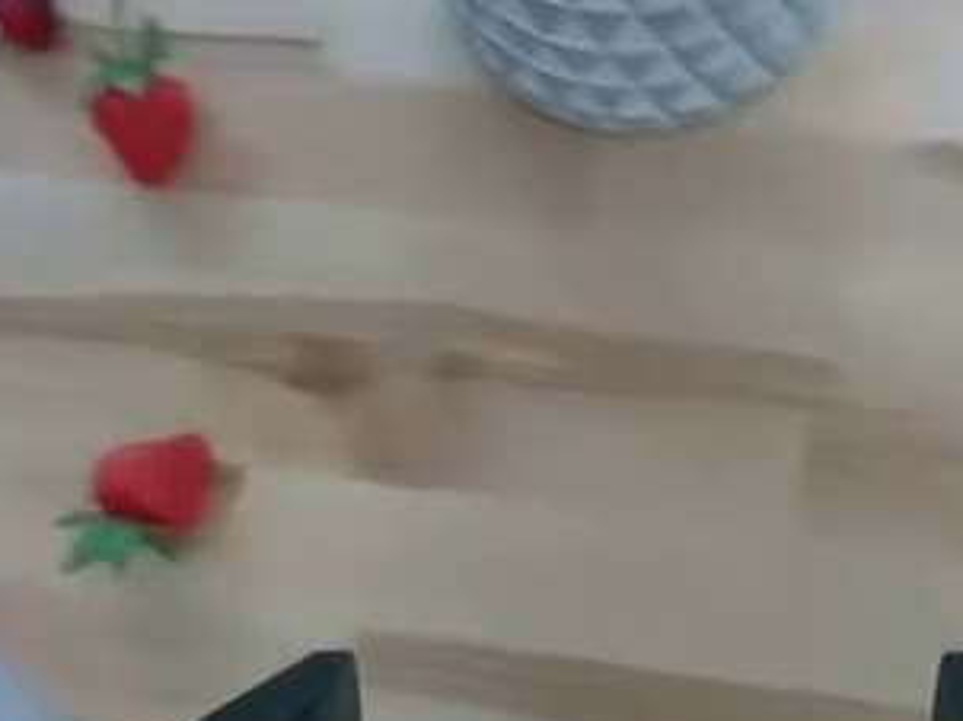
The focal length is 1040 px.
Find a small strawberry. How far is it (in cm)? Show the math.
Position in the image: (141, 103)
Opposite edges: (97, 127), (185, 89)
Size in the image = √((185 − 97)² + (127 − 89)²) = 96 px
True size ≈ 2.9 cm
Distance = focal length × true size / size in the image = 1040 × 2.9 / 96 = 31.4 cm
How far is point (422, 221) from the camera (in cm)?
33.4
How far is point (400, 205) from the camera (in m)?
0.34
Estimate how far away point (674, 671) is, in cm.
30.9
